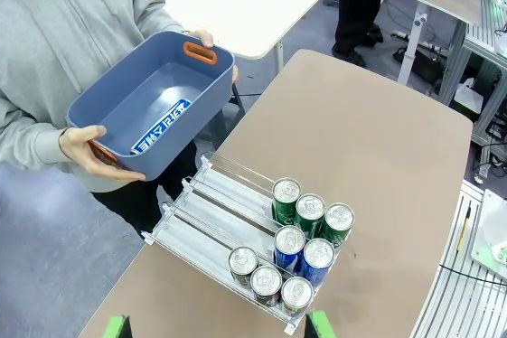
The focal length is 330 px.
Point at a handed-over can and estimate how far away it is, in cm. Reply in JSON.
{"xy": [339, 216], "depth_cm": 53.0}
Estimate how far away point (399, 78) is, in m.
1.580
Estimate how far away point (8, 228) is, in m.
1.946
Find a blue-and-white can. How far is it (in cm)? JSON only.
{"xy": [317, 257], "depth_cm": 50.6}
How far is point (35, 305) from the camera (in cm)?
167.0
